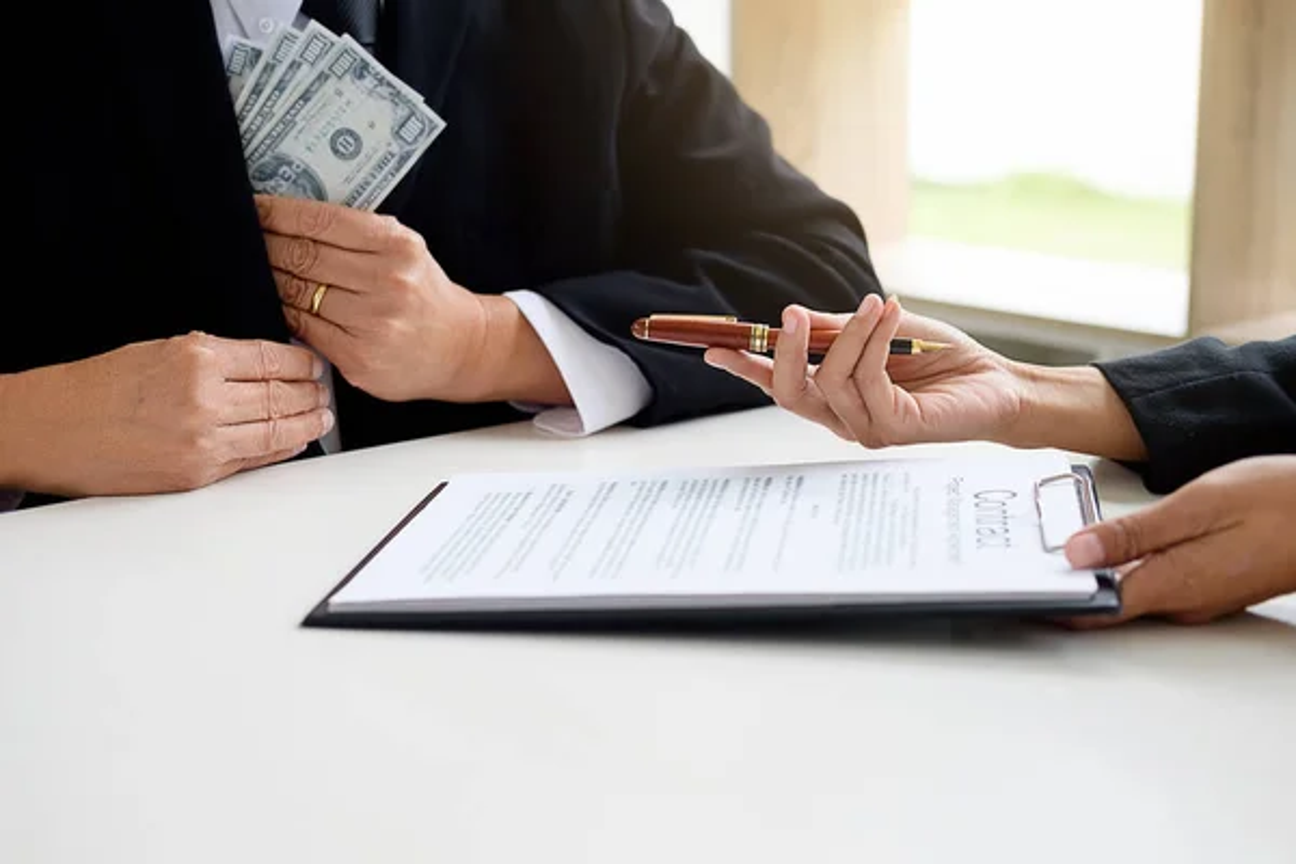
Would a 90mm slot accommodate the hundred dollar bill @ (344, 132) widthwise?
yes
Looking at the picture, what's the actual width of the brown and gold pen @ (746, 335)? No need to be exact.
12mm
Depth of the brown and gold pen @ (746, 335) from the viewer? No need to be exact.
995mm
